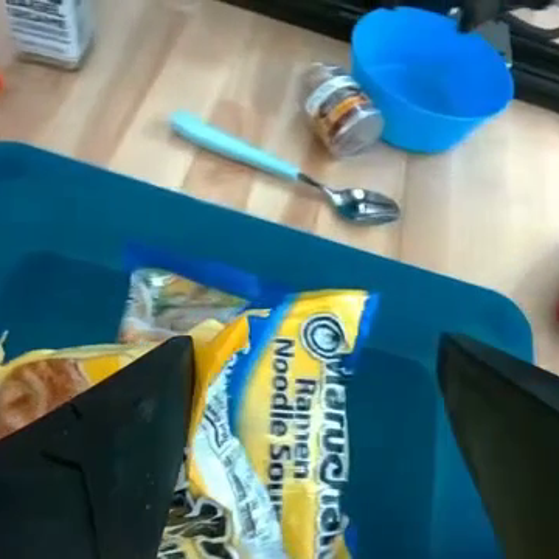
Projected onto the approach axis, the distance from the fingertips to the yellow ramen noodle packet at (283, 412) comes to 6.8 centimeters.
